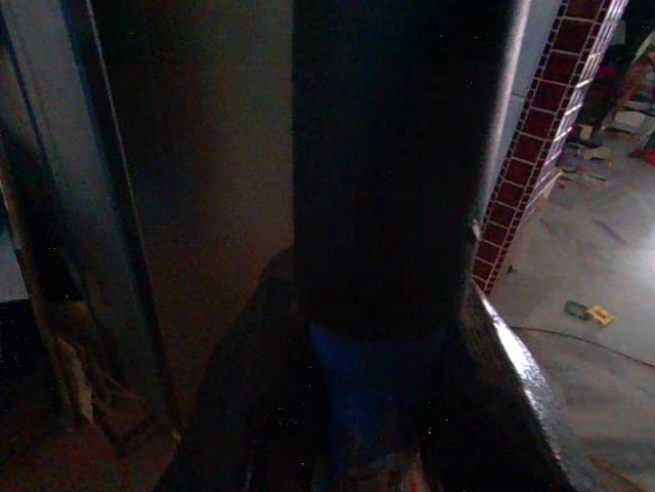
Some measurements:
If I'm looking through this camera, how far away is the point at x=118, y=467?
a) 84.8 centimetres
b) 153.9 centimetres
a)

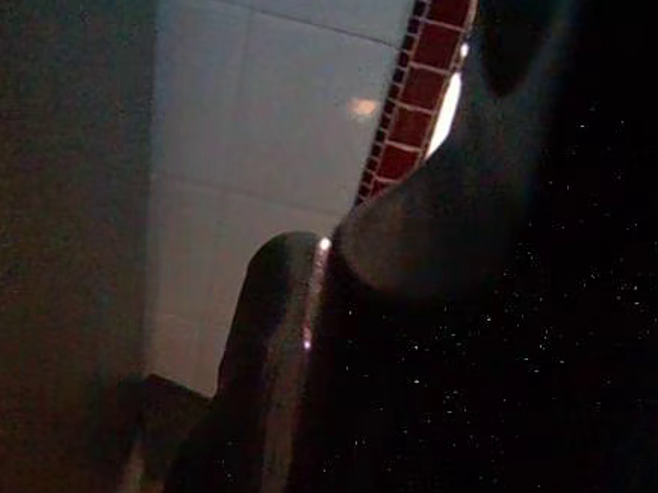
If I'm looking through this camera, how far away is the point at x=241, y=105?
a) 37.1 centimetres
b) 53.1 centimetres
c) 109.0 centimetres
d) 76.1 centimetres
d)

